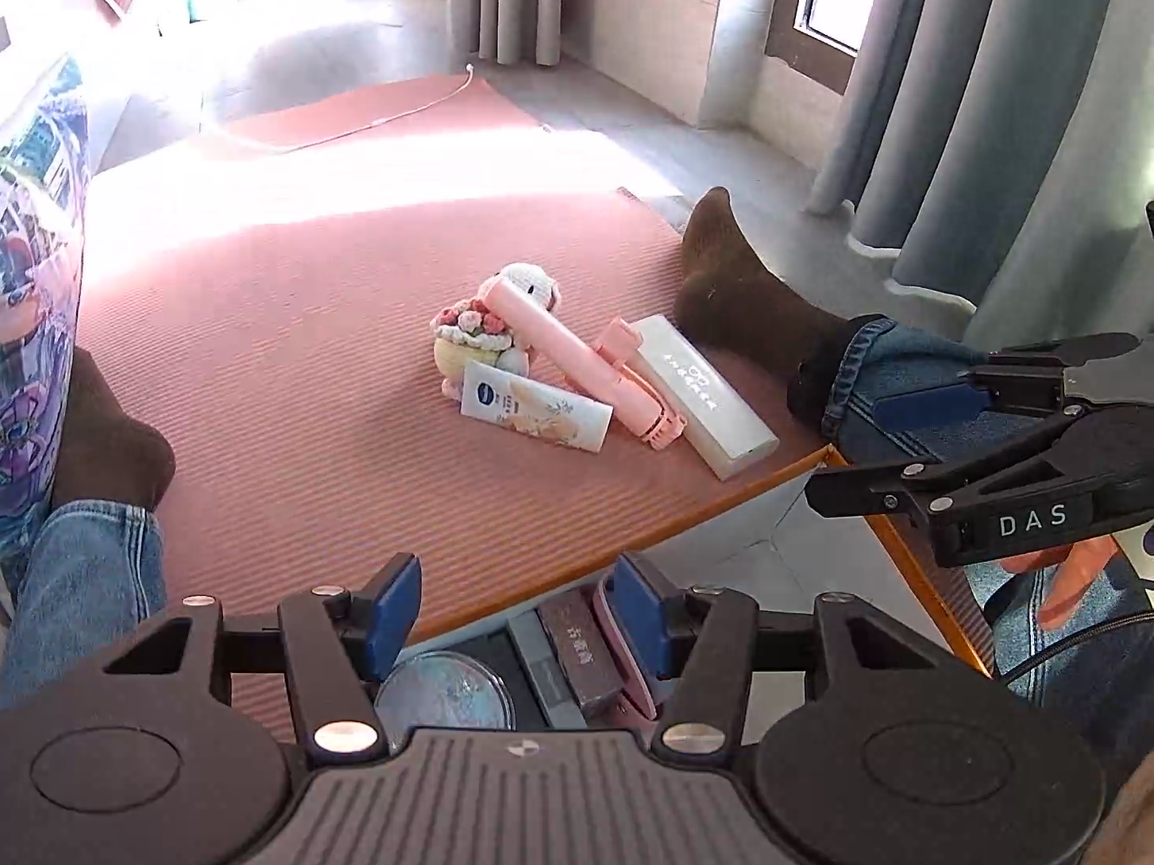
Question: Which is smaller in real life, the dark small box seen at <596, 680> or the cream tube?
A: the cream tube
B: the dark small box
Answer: B: the dark small box

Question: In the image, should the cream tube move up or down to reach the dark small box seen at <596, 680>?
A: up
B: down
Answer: B: down

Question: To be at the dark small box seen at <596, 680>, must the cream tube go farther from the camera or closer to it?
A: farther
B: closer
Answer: B: closer

